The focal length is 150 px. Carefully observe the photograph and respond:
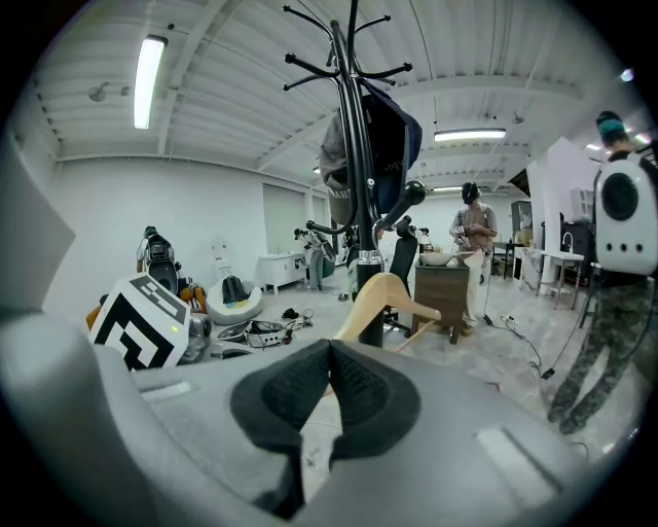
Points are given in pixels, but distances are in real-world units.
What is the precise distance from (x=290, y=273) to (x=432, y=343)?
2.996 metres

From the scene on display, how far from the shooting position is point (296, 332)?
1724mm

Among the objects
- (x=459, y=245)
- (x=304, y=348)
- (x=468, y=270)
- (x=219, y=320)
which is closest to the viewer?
(x=304, y=348)

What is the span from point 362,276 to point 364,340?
0.125 meters

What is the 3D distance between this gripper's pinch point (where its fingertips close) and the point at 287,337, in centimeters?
170.0

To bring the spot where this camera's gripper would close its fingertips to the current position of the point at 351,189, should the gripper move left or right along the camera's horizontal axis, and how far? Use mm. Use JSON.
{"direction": "right", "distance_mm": 45}

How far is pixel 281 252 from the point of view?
3.764 m

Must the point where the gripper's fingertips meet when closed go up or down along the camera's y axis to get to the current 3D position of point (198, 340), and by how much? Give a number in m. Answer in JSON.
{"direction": "down", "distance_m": 0.024}

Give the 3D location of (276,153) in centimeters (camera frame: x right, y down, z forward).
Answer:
(-102.9, -208.6, 250.1)

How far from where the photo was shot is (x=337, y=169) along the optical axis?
29.8 cm

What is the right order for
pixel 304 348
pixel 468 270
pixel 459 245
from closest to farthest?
1. pixel 304 348
2. pixel 468 270
3. pixel 459 245

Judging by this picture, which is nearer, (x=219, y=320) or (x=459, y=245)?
(x=459, y=245)

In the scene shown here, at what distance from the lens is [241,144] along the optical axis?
2.190 meters

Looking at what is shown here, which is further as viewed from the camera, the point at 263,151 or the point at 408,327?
the point at 263,151

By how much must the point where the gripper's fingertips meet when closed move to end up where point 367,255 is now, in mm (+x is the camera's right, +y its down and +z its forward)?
(70, -67, 152)

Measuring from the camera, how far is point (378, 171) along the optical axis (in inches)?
11.26

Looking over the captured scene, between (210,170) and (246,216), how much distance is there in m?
1.193

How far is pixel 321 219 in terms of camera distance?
4.647m

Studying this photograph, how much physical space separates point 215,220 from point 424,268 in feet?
10.953

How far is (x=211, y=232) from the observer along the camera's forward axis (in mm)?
2418

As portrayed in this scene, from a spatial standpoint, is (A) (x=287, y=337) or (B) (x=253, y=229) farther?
(B) (x=253, y=229)

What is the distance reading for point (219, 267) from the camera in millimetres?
2404

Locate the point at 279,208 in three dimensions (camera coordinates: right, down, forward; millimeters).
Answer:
(-1285, -1392, 3676)

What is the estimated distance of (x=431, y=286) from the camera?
126.8 centimetres

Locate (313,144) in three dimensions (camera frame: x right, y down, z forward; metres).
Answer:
(-0.328, -2.268, 2.524)

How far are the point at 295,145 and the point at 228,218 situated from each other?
6.071 ft

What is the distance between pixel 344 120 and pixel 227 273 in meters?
2.984
